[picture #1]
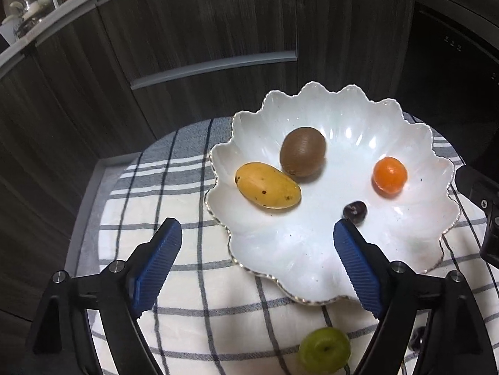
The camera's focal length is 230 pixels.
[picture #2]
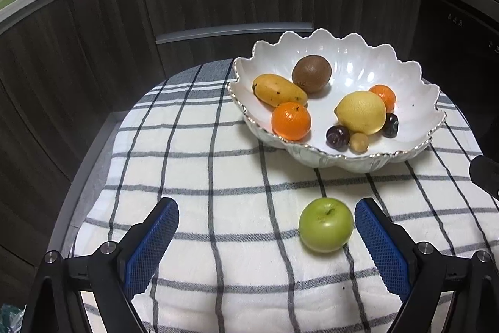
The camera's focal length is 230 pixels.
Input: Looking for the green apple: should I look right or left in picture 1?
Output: Right.
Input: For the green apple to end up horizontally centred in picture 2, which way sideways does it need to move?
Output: Left.
